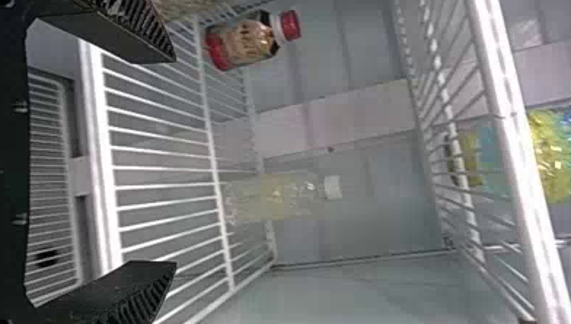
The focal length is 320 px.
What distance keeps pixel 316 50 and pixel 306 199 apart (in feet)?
1.002

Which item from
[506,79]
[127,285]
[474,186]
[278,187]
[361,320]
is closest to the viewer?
[127,285]

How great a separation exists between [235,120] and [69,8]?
466 millimetres

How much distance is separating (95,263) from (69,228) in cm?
9.7

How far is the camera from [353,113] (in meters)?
0.523

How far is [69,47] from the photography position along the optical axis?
0.626m

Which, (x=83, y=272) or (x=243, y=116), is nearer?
(x=243, y=116)

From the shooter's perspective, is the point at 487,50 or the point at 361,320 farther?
the point at 361,320

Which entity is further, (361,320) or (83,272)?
(83,272)

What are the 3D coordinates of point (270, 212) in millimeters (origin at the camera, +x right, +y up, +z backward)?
(-19, -63, -401)

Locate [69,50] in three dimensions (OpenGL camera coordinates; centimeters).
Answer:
(-43.1, 22.3, -63.7)

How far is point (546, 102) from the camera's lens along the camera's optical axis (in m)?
0.440

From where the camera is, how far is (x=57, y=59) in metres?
0.659

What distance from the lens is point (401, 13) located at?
49.7 centimetres

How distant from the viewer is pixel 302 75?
0.574 m

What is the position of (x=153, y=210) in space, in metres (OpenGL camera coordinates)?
(-0.266, -0.099, -0.646)

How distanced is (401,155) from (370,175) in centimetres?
6.0

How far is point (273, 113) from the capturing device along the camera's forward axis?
0.568 meters

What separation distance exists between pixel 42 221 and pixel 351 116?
640 mm

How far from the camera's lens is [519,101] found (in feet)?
0.539

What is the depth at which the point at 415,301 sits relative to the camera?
306 millimetres

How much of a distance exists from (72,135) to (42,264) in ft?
0.936

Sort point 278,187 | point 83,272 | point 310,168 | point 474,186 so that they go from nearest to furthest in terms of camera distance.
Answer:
1. point 474,186
2. point 278,187
3. point 310,168
4. point 83,272
